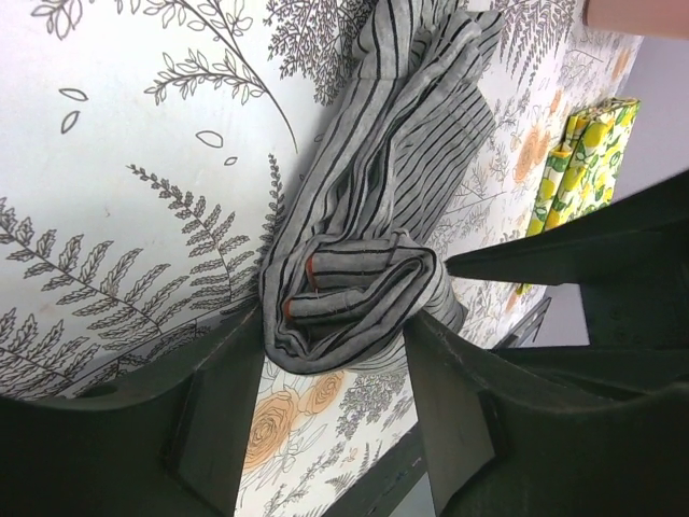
To reach the lemon-print cloth at (582, 167), the hand has to go right.
The fingertips would draw even with the lemon-print cloth at (582, 167) after a forward move of 24.7 cm.
Only counting the approach direction, the striped cloth at (348, 274) is forward of the fingertip plane by 0.6 cm.
The lateral move that lines the hand up with the striped cloth at (348, 274) is 0.5 cm to the right.
